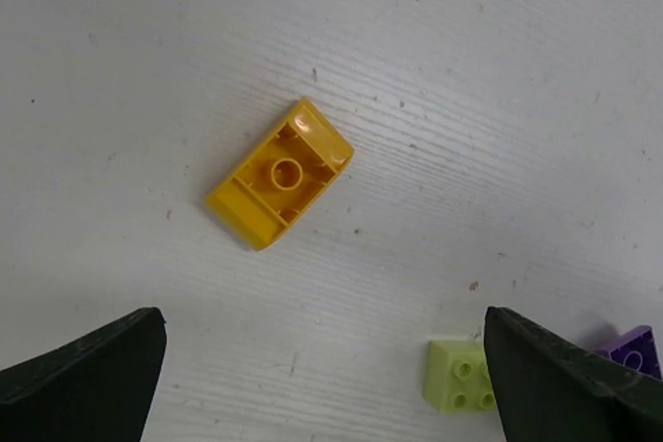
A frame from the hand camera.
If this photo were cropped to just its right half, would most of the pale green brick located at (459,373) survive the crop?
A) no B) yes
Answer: B) yes
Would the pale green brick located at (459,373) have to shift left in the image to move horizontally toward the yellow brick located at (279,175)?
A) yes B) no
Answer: A) yes
